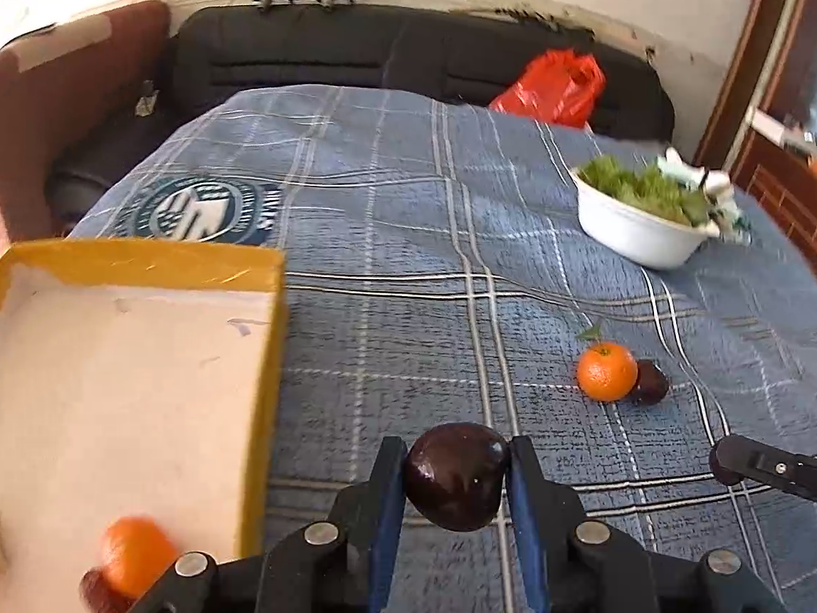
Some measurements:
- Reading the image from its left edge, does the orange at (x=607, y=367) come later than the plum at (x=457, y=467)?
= yes
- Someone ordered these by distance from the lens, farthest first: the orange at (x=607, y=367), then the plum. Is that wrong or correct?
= correct
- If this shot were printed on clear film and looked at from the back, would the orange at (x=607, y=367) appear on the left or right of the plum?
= left
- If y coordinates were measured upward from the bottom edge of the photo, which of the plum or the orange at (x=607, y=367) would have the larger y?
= the orange
